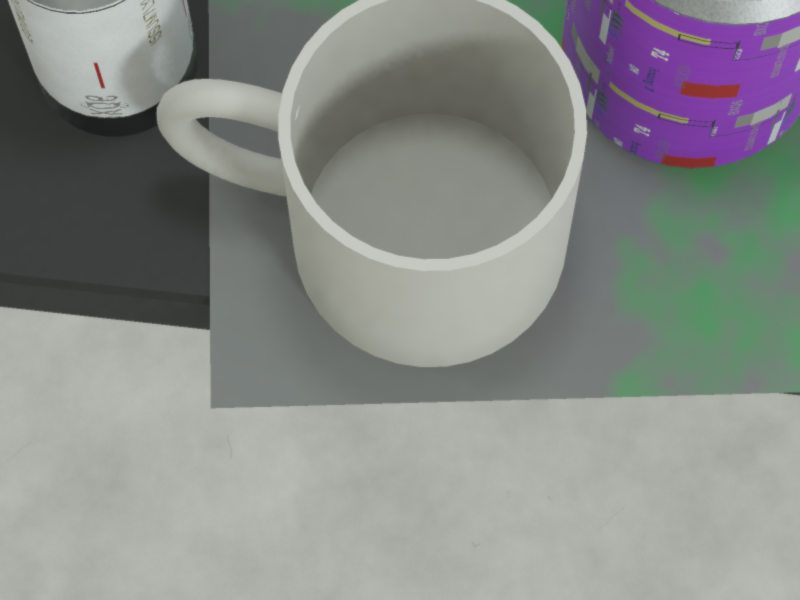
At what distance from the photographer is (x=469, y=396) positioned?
2.292 ft

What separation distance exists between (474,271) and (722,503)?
3.080ft

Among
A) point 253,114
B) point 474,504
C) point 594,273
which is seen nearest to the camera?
point 253,114

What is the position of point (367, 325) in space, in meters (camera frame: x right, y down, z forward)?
(-0.009, 0.007, 0.677)

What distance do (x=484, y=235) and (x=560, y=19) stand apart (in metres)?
0.072

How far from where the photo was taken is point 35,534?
153.2 cm

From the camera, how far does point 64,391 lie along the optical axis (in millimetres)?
1559

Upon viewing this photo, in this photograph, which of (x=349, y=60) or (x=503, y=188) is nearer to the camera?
(x=349, y=60)

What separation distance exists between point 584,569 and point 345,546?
14.6 cm

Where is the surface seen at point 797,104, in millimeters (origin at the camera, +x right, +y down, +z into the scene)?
(111, -54, 698)

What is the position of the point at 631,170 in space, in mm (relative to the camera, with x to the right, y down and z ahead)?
(66, -37, 718)

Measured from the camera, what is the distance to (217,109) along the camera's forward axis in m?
0.646

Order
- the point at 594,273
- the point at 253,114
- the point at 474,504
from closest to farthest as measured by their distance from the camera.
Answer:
the point at 253,114
the point at 594,273
the point at 474,504

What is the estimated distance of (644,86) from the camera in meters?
0.668

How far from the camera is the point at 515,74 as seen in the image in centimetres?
67.1

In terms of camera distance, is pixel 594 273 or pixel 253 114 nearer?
pixel 253 114

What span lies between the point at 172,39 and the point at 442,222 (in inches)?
3.63

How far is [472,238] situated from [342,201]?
0.038m

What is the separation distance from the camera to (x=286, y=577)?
152.3 cm

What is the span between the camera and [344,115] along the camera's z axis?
2.284 feet

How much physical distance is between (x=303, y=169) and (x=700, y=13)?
0.415ft

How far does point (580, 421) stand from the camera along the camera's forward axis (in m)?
1.552

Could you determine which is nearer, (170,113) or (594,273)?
(170,113)
